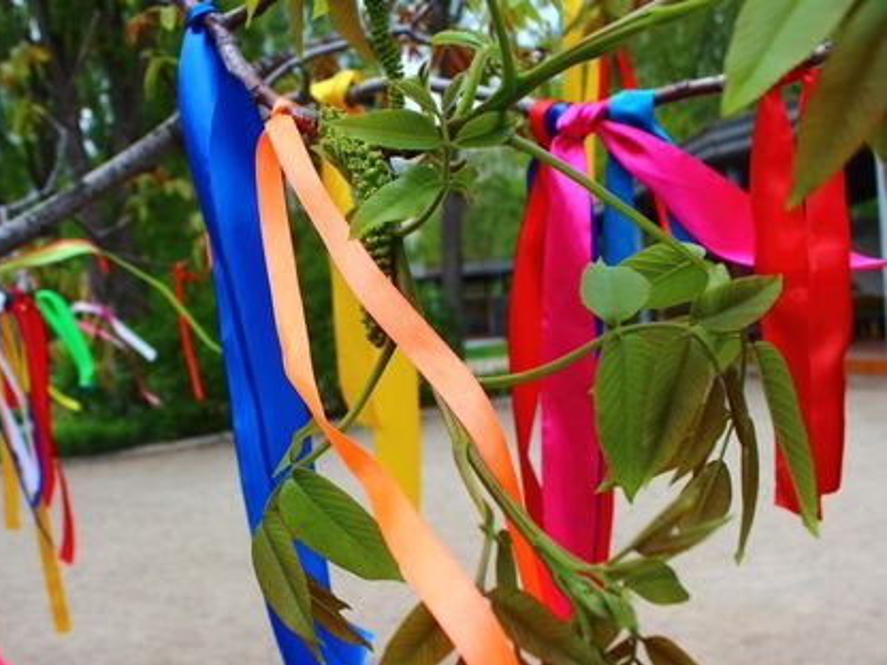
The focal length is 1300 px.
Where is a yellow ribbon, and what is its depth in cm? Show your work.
Pixel: (359, 352)
Endpoints: (316, 84), (414, 501)
Apparent span = sqrt((414 - 316)^2 + (501 - 84)^2) = 428 px
Actual span ≈ 35.0 cm
Distance from the camera = focal length * actual span / apparent span = 1300 * 35.0 / 428 = 106.3 cm
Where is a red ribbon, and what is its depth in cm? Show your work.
Pixel: (549, 339)
Endpoints: (549, 101), (566, 612)
Apparent span = sqrt((566 - 549)^2 + (612 - 101)^2) = 511 px
Actual span ≈ 34.1 cm
Distance from the camera = focal length * actual span / apparent span = 1300 * 34.1 / 511 = 86.8 cm
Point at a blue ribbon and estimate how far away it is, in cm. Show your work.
Pixel: (623, 182)
Endpoints: (621, 261), (636, 90)
Apparent span = sqrt((636 - 621)^2 + (261 - 90)^2) = 172 px
Actual span ≈ 12.6 cm
Distance from the camera = focal length * actual span / apparent span = 1300 * 12.6 / 172 = 95.2 cm
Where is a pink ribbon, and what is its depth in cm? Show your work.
Pixel: (578, 327)
Endpoints: (553, 536), (651, 135)
Apparent span = sqrt((651 - 553)^2 + (536 - 135)^2) = 413 px
Actual span ≈ 27.3 cm
Distance from the camera = focal length * actual span / apparent span = 1300 * 27.3 / 413 = 85.9 cm
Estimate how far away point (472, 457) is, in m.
0.56
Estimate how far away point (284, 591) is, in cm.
57.8
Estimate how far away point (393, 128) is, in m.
0.56
